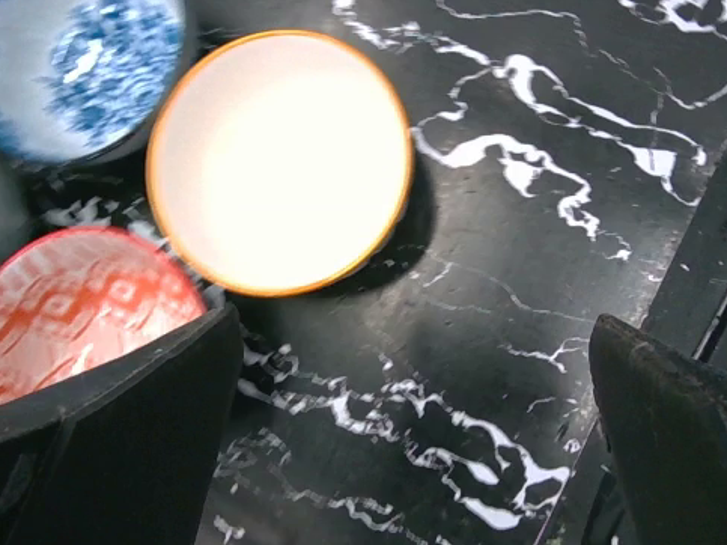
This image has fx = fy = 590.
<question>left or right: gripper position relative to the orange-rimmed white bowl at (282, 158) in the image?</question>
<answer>right</answer>
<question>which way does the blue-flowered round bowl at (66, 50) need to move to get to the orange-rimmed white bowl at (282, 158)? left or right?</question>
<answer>right</answer>
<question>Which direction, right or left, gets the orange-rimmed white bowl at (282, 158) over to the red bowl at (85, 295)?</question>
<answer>left</answer>
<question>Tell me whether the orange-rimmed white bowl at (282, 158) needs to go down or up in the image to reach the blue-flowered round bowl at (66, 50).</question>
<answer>up</answer>
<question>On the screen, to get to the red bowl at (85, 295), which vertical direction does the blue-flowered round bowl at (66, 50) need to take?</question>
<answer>down</answer>
